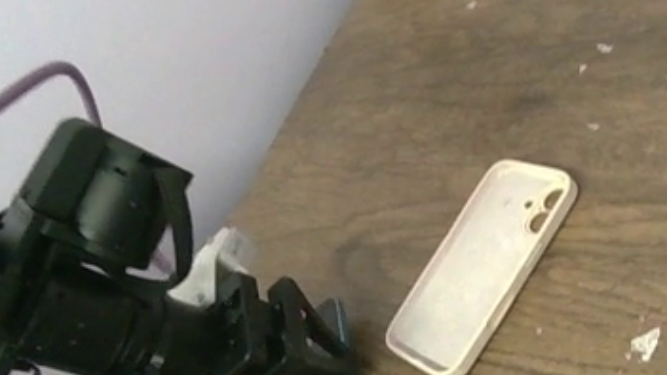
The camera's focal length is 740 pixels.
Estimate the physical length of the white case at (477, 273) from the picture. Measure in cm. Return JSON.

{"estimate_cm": 15.3}

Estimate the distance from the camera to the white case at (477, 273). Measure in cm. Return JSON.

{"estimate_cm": 48.1}

